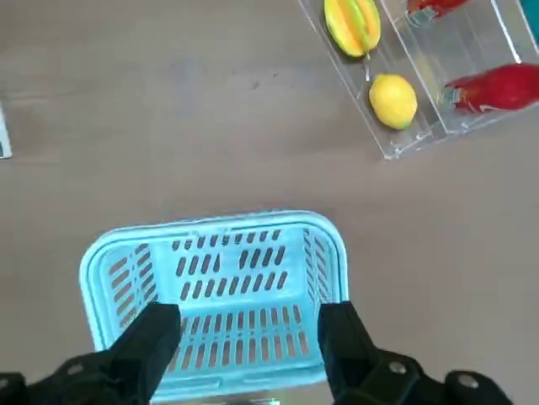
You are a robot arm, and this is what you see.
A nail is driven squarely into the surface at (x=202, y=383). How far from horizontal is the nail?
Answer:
19°
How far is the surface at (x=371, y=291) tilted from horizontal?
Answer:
0°
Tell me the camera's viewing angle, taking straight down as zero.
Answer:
11°
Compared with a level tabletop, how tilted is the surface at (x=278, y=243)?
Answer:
1°
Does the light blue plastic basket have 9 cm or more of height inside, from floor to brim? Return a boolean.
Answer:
True
